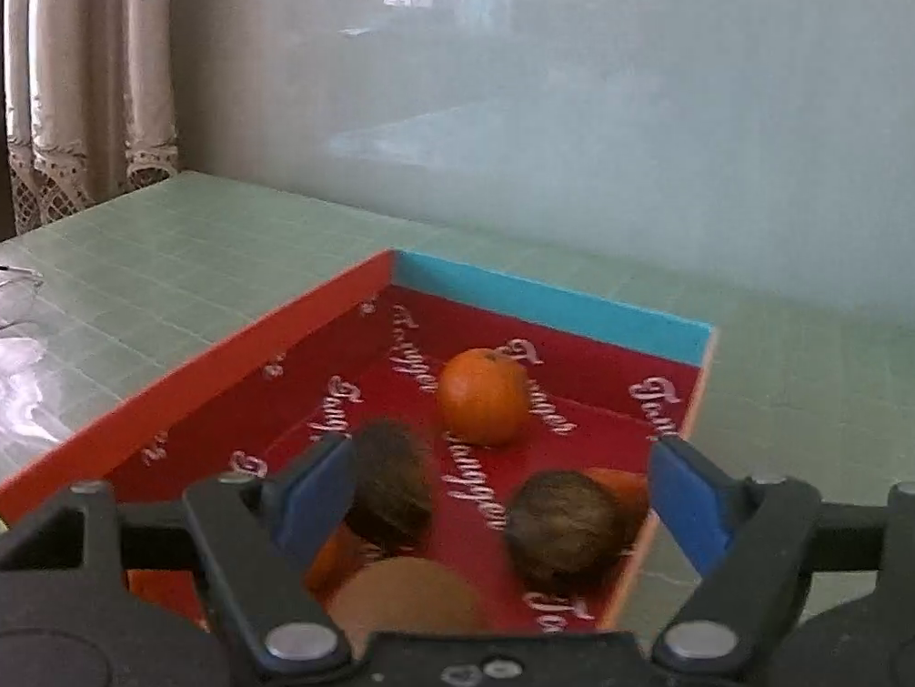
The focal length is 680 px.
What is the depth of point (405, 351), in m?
0.354
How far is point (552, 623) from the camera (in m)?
0.206
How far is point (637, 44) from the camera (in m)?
0.463
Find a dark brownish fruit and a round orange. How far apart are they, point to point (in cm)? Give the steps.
Dark brownish fruit: pixel (567, 525), depth ≈ 21.2 cm
Round orange: pixel (481, 385), depth ≈ 27.9 cm
Offset in the image plane ≈ 4.8 cm
Depth offset = 27.9 − 21.2 = 6.7 cm
Total distance = √(offset in the image plane² + depth offset²) = √(4.8² + 6.7²) = 8.2 cm
